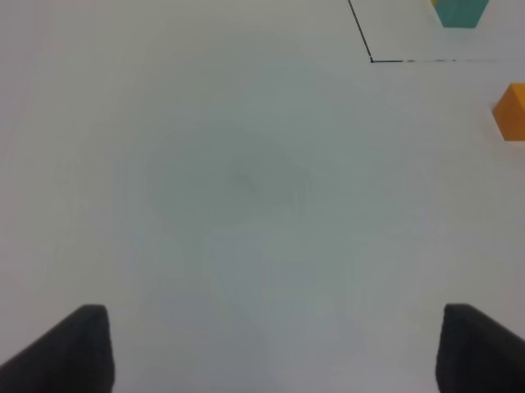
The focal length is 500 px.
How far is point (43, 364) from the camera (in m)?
0.091
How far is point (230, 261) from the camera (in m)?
0.386
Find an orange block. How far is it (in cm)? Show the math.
Pixel: (509, 110)
Edges: (509, 87), (509, 140)
Apparent size = 140 - 87 = 53 px
Actual size ≈ 5.1 cm
Depth = focal length * actual size / apparent size = 500 * 5.1 / 53 = 48.1 cm
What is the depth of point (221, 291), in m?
0.371
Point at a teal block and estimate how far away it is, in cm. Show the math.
Pixel: (454, 12)
Edges: (438, 14), (481, 14)
Apparent size = 481 - 438 = 43 px
Actual size ≈ 4.8 cm
Depth = focal length * actual size / apparent size = 500 * 4.8 / 43 = 55.8 cm
